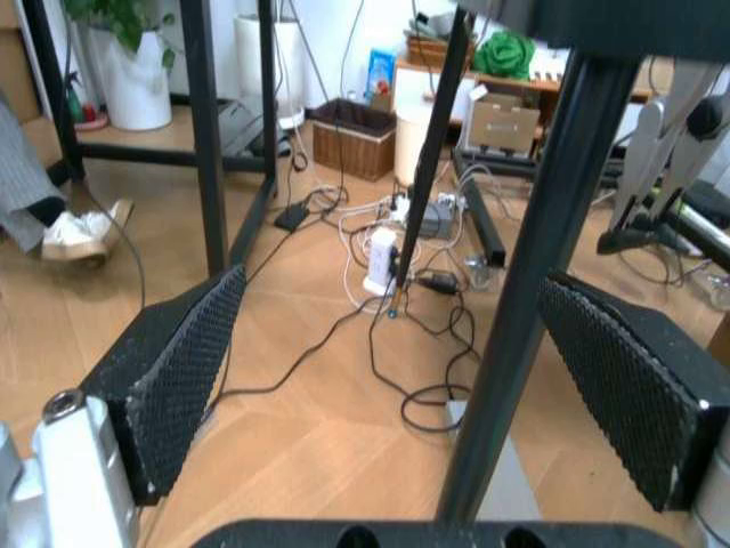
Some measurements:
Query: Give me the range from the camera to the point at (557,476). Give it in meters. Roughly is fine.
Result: about 0.9 m
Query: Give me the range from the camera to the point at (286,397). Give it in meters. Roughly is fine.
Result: about 1.0 m
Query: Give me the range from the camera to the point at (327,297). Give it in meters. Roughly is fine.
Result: about 1.3 m
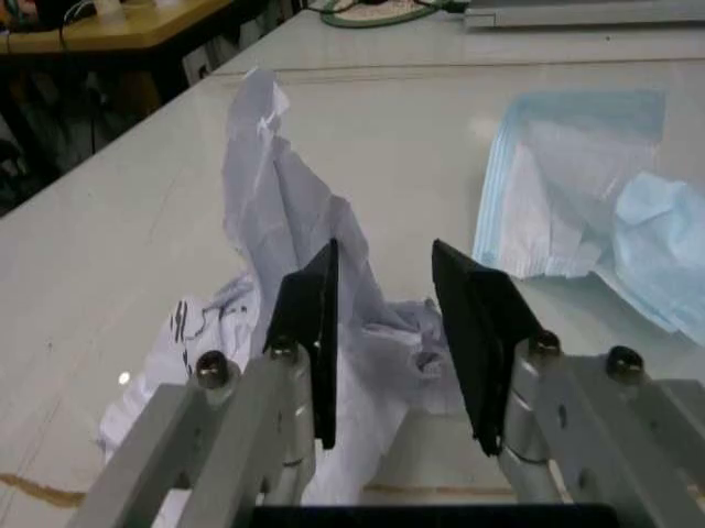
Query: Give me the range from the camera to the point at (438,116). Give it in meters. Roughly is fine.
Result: about 0.3 m
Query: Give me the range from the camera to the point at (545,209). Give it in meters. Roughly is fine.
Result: about 0.2 m
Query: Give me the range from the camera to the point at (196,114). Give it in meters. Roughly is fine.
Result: about 0.4 m
